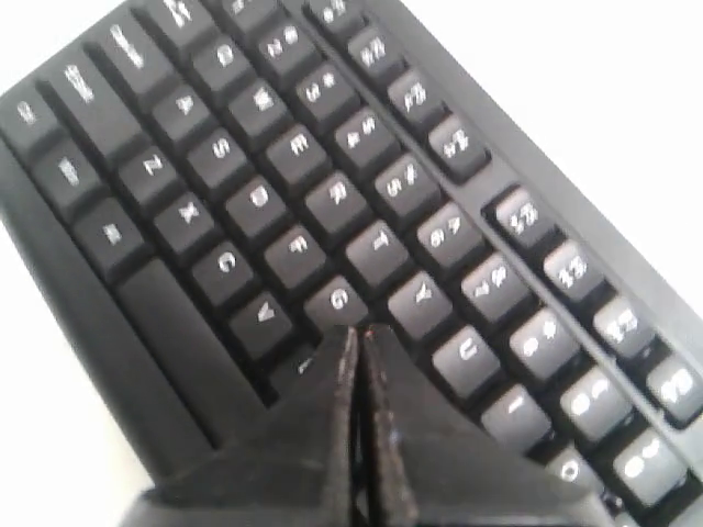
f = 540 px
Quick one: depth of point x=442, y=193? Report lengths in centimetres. Somewhere near 15.9cm.
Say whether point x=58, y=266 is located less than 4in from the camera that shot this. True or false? false
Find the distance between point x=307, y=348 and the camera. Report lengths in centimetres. It's 15.2cm away.
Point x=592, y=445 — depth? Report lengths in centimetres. It's roughly 14.1cm from the lens.
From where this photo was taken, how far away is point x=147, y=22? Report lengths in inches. Maybe 6.9in.
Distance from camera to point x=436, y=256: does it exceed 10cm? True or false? true
